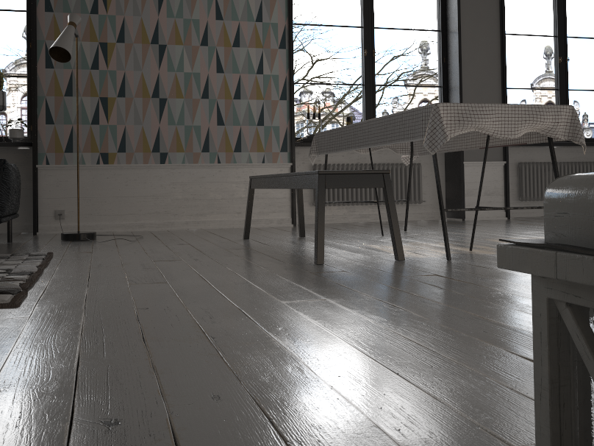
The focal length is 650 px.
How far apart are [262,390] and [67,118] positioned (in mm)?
4865

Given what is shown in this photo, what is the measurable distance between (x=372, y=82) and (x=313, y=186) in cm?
357

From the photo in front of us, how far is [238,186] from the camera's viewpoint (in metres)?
6.01

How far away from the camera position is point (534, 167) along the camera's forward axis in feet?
23.4

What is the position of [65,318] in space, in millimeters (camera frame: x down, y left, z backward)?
(282, 685, -1924)

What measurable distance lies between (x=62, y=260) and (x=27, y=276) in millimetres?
804

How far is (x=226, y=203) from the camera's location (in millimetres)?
5989

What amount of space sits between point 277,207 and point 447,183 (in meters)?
1.95

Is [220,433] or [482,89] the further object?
[482,89]

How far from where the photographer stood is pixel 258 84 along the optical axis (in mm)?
6022

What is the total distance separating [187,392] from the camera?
4.09 ft

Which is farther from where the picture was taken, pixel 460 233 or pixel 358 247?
pixel 460 233

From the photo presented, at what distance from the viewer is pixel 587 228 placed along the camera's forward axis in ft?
1.99

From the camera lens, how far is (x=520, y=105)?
133 inches

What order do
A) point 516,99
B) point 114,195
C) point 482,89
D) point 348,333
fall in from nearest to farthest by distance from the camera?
point 348,333
point 114,195
point 482,89
point 516,99

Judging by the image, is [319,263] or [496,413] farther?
[319,263]

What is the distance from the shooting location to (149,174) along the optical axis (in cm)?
577

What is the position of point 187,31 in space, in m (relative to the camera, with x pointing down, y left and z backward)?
(-1.75, 1.00, -5.80)

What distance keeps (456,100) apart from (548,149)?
4.55 ft

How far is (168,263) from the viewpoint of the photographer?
3297mm

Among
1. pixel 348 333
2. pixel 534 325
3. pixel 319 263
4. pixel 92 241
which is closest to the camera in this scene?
pixel 534 325

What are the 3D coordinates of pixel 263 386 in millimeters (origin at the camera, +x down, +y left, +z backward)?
(312, 65, -1273)

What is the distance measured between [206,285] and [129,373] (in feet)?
3.98
